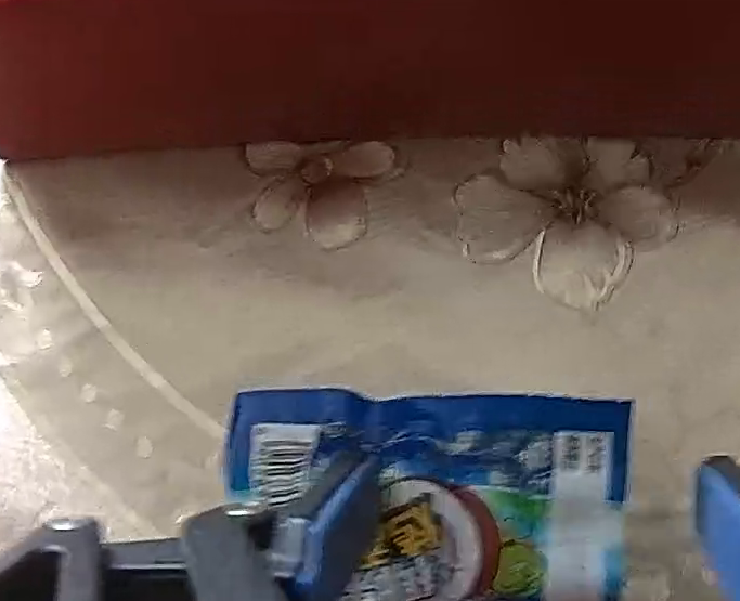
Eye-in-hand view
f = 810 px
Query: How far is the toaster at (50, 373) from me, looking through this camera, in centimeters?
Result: Not in this picture
Query: Locate a red box and estimate the distance from the camera (centimeters).
Result: (464, 63), 17.2 cm
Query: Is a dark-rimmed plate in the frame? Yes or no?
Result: No
Query: Next, the distance between the spot at pixel (169, 148) and the spot at pixel (671, 543). Answer in centimeters.
Result: 15.8 cm
Query: Looking at this photo, what's the depth of the spot at pixel (255, 41), in centimeters?
Result: 16.7 cm
